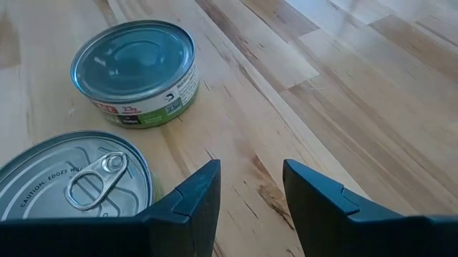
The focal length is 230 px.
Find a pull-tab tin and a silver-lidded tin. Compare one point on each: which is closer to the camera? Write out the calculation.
Pull-tab tin: at (109, 168), depth: about 12.0 cm
Silver-lidded tin: at (134, 74), depth: about 15.6 cm
Depths: 12.0 < 15.6
Closer to the camera: pull-tab tin
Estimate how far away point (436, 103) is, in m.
0.178
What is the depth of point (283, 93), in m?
0.186
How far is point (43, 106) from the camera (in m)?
0.183
